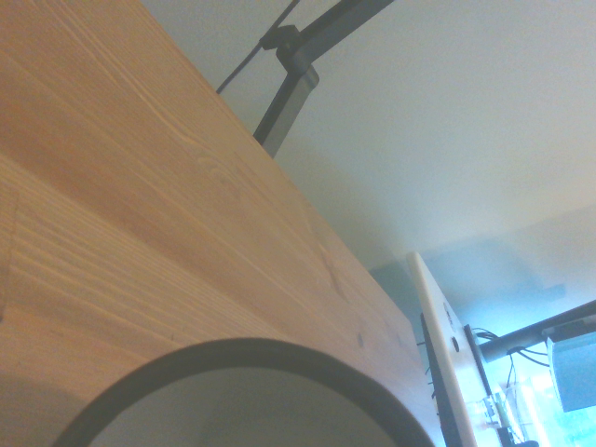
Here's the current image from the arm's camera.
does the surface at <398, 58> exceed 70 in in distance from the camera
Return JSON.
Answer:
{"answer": false}
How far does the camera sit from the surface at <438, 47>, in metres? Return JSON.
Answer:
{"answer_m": 0.761}
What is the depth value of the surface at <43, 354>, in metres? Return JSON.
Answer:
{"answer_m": 0.176}
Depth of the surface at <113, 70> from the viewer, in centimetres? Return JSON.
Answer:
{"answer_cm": 27.8}
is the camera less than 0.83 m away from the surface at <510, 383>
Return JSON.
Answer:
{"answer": false}
